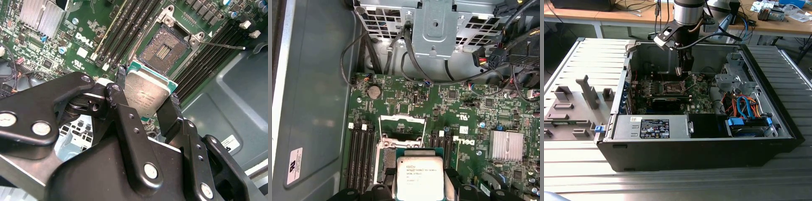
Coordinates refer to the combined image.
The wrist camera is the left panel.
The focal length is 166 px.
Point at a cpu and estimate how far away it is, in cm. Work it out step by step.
Pixel: (147, 93)
Edges: (125, 81), (162, 103)
Size in the image = √((162 - 125)² + (103 - 81)²) = 43 px
Real size ≈ 4.0 cm
Depth = focal length × real size / size in the image = 166 × 4.0 / 43 = 15.4 cm
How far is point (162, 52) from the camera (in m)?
0.235
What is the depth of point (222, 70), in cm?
25.2
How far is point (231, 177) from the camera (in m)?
0.095
